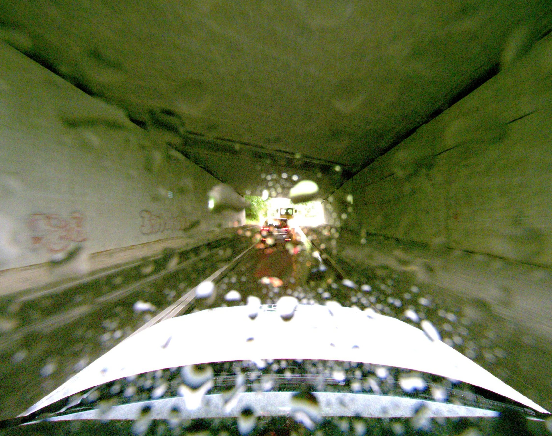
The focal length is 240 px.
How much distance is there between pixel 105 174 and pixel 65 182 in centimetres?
188

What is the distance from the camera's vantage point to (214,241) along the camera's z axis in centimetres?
1480

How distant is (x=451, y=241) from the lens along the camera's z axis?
9.21 m

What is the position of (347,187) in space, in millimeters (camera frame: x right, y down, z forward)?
(7746, -3241, 25801)

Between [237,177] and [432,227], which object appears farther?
[237,177]

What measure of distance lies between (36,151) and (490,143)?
14052mm

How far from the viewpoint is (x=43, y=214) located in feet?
24.3

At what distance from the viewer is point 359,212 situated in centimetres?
2148

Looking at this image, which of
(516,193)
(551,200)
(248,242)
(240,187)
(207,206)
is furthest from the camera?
(240,187)

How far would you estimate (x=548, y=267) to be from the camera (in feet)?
19.0

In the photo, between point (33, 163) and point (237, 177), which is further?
point (237, 177)

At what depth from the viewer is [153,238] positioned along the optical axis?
43.9 feet

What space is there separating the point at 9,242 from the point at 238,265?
630 cm

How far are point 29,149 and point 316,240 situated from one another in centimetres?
1239

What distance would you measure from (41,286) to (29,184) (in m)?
3.93

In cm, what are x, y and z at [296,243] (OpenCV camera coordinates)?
(114, 143, 1325)

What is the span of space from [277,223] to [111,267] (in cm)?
671

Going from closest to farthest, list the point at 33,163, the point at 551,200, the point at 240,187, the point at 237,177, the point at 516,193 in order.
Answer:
1. the point at 551,200
2. the point at 516,193
3. the point at 33,163
4. the point at 237,177
5. the point at 240,187

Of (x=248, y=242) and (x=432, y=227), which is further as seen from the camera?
(x=248, y=242)

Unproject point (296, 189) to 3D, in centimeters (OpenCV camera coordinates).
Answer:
(301, -403, 3398)

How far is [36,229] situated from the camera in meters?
7.20

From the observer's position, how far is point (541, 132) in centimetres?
585

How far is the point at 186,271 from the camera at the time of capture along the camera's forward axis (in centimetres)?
674
